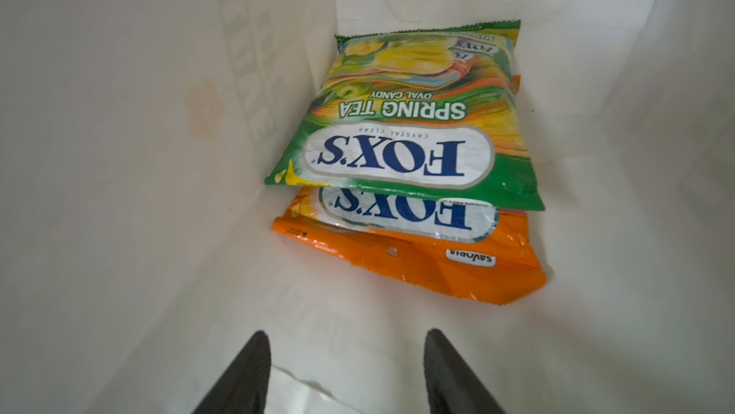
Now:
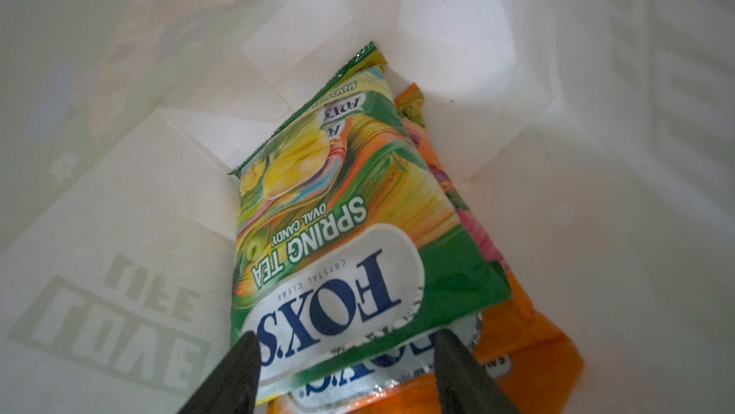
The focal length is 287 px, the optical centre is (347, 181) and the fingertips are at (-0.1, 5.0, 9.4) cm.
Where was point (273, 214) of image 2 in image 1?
[378, 79]
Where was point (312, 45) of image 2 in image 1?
out of view
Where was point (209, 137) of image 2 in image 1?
out of view
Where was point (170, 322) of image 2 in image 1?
[268, 90]
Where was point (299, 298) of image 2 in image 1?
[378, 137]
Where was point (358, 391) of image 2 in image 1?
[377, 223]
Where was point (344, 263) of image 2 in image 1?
[427, 137]
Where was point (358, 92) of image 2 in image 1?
[493, 44]
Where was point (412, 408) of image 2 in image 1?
[412, 252]
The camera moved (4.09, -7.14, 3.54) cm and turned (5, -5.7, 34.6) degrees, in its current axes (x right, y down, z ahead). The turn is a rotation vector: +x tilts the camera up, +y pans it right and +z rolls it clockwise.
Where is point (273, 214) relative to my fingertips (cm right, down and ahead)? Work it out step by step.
Match in image 1: (378, 79)
Lens distortion: small
Without the rotation = (378, 79) rotated by (-5, 5.7, -34.6) degrees = (349, 97)
Disparity in y = 97 - 214 = -117 px
Pixels from centre = 97 - 181 = -84 px
Depth = (focal length * move down - pixels from centre * move ahead) / disparity = (287 * (-7.14) - (-84) * 3.54) / (-117) = (-2049.18 - (-297.36)) / (-117) = -1751.82 / (-117) = 15.0 cm
Right of the camera = (x - centre x) * depth / focal length = (273 - 347) * 15.0 / 287 = -3.9 cm
Down from the camera = (y - centre y) * depth / focal length = (214 - 181) * 15.0 / 287 = 1.7 cm
Offset = (right, down, depth) - fingertips = (-3.9, 1.7, 15.0) - (-0.1, 5.0, 9.4) = (-3.8, -3.3, 5.6) cm
Between the fingers? no
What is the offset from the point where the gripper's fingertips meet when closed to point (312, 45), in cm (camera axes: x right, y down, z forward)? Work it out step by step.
Match in image 1: out of view, so can't triangulate
Depth ≈ 16.0 cm
Right of the camera ≈ -1.9 cm
Down from the camera ≈ -7.1 cm
Offset = (right, down, depth) - fingertips = (-1.9, -7.1, 16.0) - (-0.1, 5.0, 9.4) = (-1.8, -12.1, 6.6) cm
Between the fingers? no
